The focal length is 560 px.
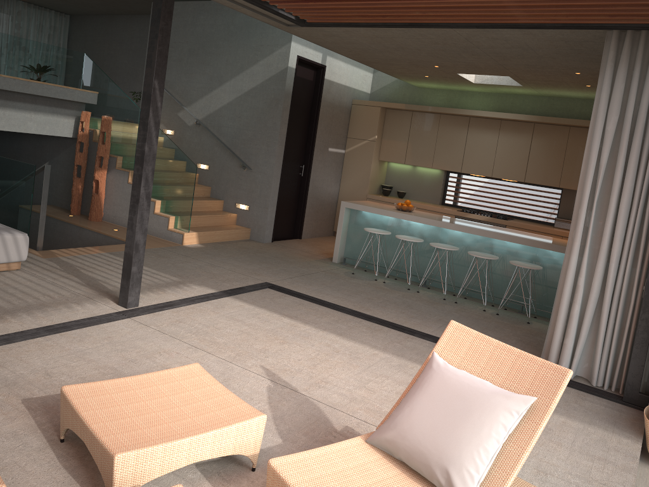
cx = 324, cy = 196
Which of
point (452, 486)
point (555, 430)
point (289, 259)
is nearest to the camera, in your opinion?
point (452, 486)

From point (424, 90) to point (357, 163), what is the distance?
1798 mm

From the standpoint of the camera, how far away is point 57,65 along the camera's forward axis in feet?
27.6

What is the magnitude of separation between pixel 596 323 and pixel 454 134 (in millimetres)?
5210

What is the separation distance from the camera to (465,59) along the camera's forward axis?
6.97 meters

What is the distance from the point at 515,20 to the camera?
13.7 ft

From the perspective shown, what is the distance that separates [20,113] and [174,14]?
3203 millimetres

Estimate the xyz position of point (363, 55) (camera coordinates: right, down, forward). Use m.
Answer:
(0.54, -1.94, 7.72)

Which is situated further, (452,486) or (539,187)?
(539,187)

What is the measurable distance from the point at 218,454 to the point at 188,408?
0.95 feet

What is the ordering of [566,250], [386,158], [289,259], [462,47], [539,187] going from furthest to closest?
[386,158] > [539,187] > [289,259] > [462,47] > [566,250]

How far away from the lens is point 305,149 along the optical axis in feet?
31.4

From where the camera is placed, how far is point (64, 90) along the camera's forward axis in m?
8.35

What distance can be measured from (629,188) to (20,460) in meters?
4.50

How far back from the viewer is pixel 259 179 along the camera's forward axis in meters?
8.87

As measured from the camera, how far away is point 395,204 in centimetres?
787

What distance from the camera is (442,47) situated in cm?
641

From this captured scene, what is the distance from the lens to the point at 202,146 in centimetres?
955

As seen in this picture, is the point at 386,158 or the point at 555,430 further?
the point at 386,158

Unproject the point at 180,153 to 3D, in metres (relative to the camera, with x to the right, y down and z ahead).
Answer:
(-2.05, -0.61, 7.95)

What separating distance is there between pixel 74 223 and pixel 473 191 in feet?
21.4

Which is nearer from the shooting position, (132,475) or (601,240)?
(132,475)

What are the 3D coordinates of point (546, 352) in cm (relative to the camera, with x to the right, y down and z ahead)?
(197, 139, 498)
